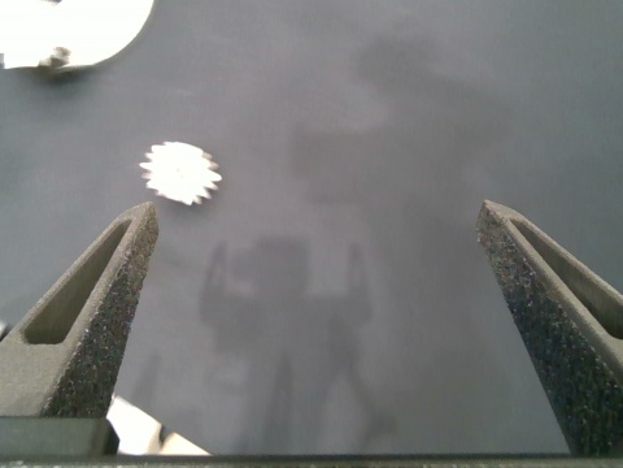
Q: In the real world, how wide is the smaller gear near [182, 172]? Give it in m. Leave out the unit.
A: 0.055
Q: Let me check the distance from the smaller gear near [182, 172] to the disc near [52, 26]. Give it in m. Leave out the unit.
A: 0.158
